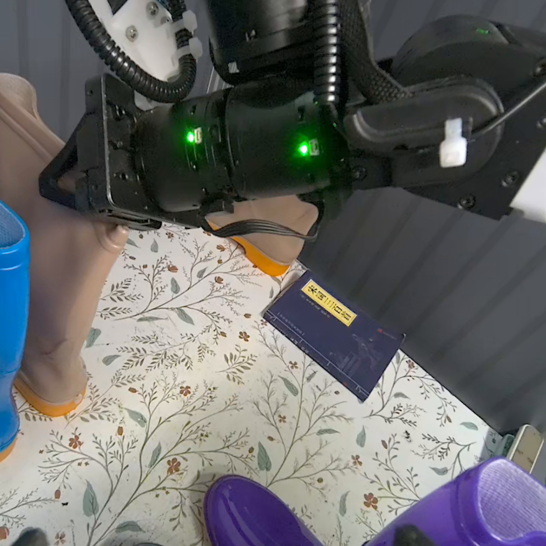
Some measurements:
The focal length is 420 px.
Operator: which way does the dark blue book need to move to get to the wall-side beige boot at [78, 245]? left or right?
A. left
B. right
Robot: A
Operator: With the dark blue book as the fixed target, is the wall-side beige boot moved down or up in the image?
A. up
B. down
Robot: B
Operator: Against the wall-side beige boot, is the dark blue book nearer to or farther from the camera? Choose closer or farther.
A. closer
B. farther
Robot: B
